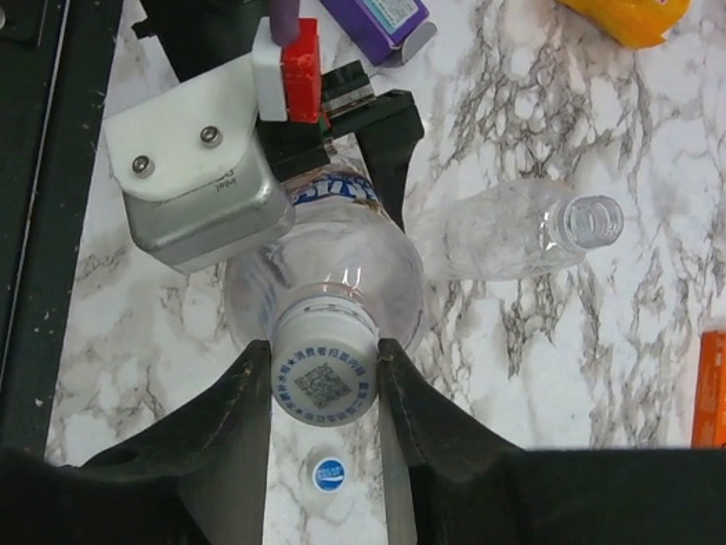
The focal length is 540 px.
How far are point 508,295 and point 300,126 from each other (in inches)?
15.85

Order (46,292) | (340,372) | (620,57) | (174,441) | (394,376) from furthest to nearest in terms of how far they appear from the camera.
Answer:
(620,57) → (46,292) → (340,372) → (394,376) → (174,441)

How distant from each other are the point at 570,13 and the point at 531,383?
0.368 metres

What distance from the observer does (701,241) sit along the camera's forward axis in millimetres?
591

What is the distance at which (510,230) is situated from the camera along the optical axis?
32.4 centimetres

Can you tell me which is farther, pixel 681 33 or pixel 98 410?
pixel 681 33

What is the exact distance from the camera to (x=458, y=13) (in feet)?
1.650

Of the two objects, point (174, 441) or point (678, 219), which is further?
point (678, 219)

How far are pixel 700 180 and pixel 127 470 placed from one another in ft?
2.209

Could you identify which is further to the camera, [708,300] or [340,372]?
[708,300]

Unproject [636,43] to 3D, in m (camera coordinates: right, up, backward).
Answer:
(0.268, 0.224, -0.535)

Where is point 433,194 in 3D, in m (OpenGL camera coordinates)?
(0.062, 0.069, -0.486)

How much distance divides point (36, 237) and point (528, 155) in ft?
1.397

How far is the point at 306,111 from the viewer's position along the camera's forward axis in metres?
0.130

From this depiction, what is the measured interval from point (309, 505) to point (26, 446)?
0.706ft

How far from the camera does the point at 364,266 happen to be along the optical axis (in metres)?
0.167

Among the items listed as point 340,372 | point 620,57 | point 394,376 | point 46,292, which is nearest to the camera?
point 394,376

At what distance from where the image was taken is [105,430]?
1.277ft

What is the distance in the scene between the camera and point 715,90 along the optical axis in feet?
1.992

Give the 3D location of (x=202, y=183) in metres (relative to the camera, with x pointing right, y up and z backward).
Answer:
(-0.042, 0.023, -0.140)

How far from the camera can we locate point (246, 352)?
12.8 centimetres

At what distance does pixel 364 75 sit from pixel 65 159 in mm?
295

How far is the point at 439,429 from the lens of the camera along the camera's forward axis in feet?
0.275
